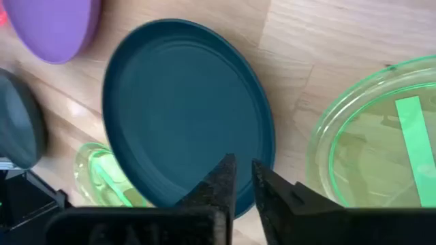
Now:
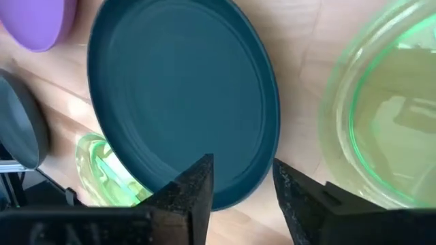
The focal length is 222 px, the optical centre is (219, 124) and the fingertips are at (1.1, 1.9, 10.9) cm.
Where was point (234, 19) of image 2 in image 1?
[239, 65]
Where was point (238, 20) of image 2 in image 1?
[242, 65]
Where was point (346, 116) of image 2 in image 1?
[327, 156]
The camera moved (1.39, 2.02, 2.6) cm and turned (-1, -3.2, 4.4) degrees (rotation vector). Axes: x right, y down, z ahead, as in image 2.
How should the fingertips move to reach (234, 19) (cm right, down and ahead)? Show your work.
In image 1: (239, 65)
Lens distortion: small
Corrected for the turn = (239, 65) rotated by (1, 3.2, -4.4) degrees = (247, 59)
Shift in y = 59 - 19 = 40 px
Pixels from centre = 59 - 124 = -65 px
Depth = (focal length * move down - pixels from centre * move ahead) / shift = (222 * 2.02 - (-65) * 2.6) / 40 = (448.44 - (-169)) / 40 = 617.44 / 40 = 15.4 cm
Right of the camera = (x - centre x) * depth / focal length = (234 - 219) * 15.4 / 222 = 1.0 cm
Down from the camera = (y - centre y) * depth / focal length = (19 - 124) * 15.4 / 222 = -7.3 cm
Offset = (right, down, depth) - fingertips = (1.0, -7.3, 15.4) - (1.1, 1.9, 10.9) = (-0.1, -9.2, 4.5) cm
Would the fingertips close on that exact spot? no
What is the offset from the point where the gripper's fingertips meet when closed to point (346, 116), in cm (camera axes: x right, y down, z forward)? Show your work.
In image 1: (327, 156)
Lens distortion: small
Corrected for the turn = (327, 156) rotated by (1, 3.2, -4.4) degrees = (345, 144)
Shift in y = 144 - 116 = 28 px
Pixels from centre = 144 - 124 = 20 px
Depth = (focal length * move down - pixels from centre * move ahead) / shift = (222 * 2.02 - 20 * 2.6) / 28 = (448.44 - 52) / 28 = 396.44 / 28 = 14.2 cm
Right of the camera = (x - centre x) * depth / focal length = (346 - 219) * 14.2 / 222 = 8.1 cm
Down from the camera = (y - centre y) * depth / focal length = (116 - 124) * 14.2 / 222 = -0.5 cm
Offset = (right, down, depth) - fingertips = (8.1, -0.5, 14.2) - (1.1, 1.9, 10.9) = (7.0, -2.4, 3.3) cm
Would the fingertips close on that exact spot? no
